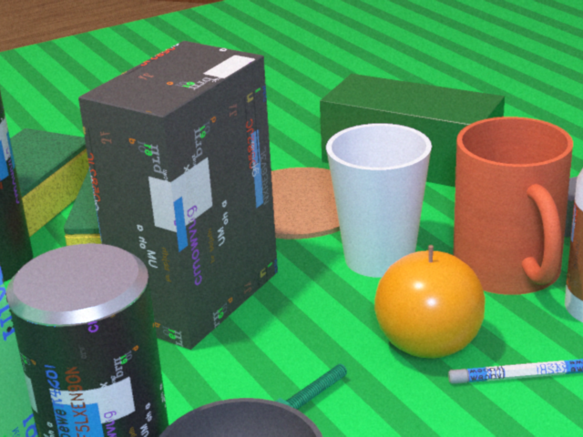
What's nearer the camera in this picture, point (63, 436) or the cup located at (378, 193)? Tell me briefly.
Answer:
Point (63, 436) is in front.
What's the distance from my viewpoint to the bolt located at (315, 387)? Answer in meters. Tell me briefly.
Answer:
Maybe 0.589 m.
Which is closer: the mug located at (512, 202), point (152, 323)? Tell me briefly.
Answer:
Point (152, 323) is closest.
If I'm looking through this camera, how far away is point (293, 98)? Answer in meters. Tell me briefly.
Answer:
0.963 m or so.
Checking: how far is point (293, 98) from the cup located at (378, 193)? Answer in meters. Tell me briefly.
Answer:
Roughly 0.323 m.
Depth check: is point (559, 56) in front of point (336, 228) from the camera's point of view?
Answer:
No.
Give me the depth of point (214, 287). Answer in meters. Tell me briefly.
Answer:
That's 0.645 m.
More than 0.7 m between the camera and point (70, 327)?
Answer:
No.
